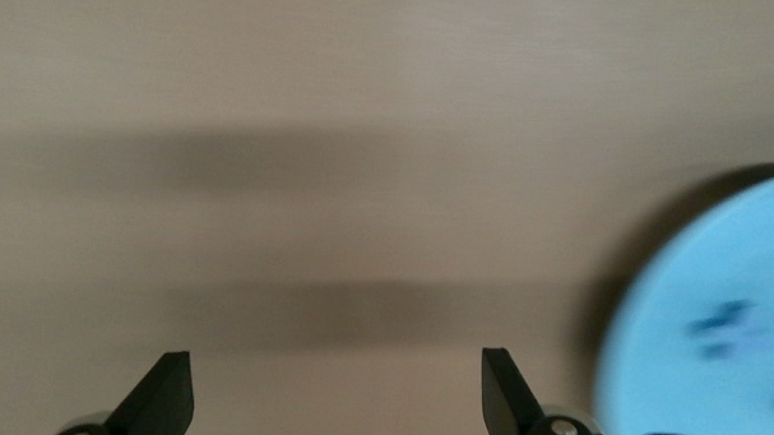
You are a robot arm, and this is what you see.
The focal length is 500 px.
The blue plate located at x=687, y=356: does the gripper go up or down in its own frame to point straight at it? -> down
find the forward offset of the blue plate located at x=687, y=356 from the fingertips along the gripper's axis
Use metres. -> 0.056
